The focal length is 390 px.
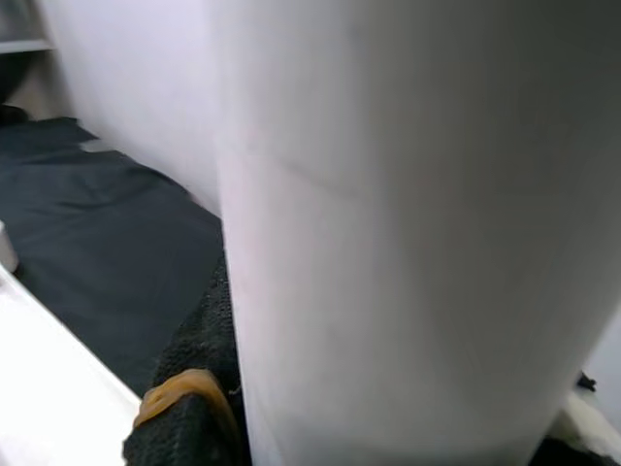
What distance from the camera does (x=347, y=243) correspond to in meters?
0.048

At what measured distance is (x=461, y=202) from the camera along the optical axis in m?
0.043

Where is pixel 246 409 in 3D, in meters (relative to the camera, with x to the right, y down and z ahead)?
(-0.011, 0.030, 0.065)

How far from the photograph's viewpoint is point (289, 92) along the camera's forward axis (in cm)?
4.5

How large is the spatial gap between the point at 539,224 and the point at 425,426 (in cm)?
3.4

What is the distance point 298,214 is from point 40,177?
972 mm

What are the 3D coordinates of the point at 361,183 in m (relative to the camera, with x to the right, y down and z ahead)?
(0.006, -0.005, 0.045)

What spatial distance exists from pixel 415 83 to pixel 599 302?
0.042 meters

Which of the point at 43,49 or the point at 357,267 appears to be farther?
the point at 43,49

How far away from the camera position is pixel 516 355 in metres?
0.054

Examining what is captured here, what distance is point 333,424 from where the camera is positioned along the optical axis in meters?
0.060

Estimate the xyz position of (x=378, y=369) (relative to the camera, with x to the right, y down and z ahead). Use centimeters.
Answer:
(0.9, 2.0, 5.4)

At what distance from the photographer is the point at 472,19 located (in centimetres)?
3.7

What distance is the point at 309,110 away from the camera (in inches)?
1.74

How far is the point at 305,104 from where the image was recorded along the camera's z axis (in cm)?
4.4

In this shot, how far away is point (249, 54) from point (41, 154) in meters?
1.028

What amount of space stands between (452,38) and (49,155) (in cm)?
103.2

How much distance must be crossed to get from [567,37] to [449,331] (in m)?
0.035

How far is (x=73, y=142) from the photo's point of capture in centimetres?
90.8

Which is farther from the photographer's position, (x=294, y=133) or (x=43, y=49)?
(x=43, y=49)
